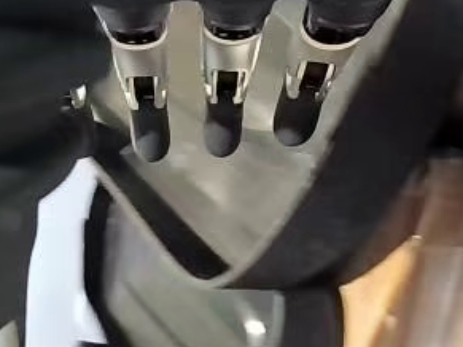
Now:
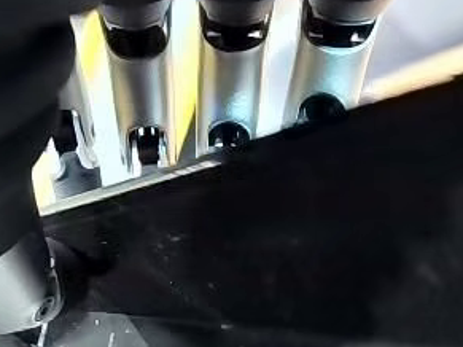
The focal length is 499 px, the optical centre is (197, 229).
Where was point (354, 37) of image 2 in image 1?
on the gripper
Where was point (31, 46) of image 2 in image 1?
on the gripper
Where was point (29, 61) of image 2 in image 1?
on the gripper
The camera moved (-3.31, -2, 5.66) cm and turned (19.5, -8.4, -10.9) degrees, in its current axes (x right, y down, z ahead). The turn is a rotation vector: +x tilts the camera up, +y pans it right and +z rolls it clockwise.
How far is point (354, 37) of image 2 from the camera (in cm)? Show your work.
Same point in image 1: it moves with the camera, so can't triangulate
Depth ≈ 11.9 cm
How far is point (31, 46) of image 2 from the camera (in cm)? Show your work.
Same point in image 1: it moves with the camera, so can't triangulate
Depth ≈ 5.8 cm
